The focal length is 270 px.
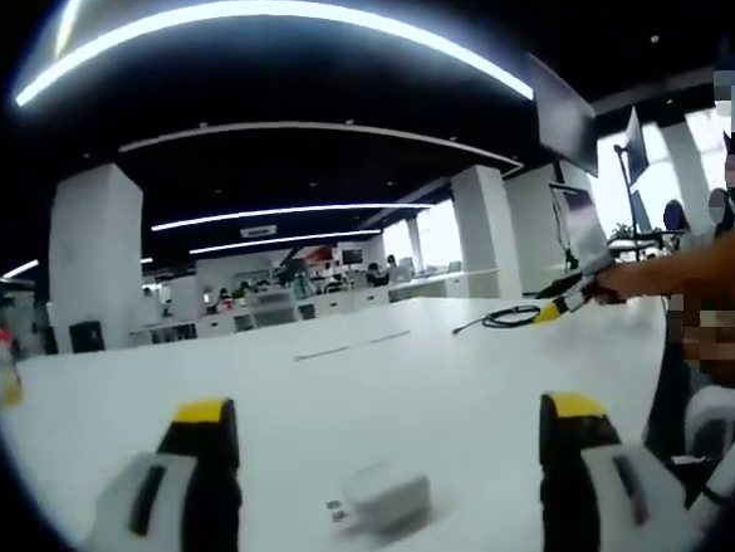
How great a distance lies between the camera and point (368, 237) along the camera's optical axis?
6.530 meters

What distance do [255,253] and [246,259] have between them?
0.270m

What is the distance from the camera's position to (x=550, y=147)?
0.602 meters

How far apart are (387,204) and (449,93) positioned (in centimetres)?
360.0

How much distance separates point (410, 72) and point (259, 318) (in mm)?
2829

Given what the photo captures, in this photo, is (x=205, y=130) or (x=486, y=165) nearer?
(x=205, y=130)

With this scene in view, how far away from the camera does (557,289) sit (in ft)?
1.391

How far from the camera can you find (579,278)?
1.245 ft

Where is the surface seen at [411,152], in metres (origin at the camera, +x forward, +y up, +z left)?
(3.962, 2.022, -0.697)

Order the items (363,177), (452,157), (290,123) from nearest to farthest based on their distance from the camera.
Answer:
(290,123) → (452,157) → (363,177)

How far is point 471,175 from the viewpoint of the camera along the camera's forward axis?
4.366 meters

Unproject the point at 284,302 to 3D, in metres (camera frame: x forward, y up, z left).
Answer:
(2.161, -0.221, 0.705)

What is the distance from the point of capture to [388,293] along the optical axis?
307.6 centimetres

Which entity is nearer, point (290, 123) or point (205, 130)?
point (205, 130)

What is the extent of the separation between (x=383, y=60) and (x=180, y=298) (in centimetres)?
298.6

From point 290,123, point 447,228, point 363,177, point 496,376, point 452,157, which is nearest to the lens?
point 496,376

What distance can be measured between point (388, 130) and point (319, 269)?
4.094 meters

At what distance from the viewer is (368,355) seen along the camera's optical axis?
1.723ft

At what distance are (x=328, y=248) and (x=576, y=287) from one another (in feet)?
20.847

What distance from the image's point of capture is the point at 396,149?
3.786 meters

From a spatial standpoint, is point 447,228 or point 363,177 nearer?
point 363,177

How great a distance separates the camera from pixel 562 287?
1.357 feet

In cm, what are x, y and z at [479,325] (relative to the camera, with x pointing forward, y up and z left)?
(60.6, -12.2, -27.6)
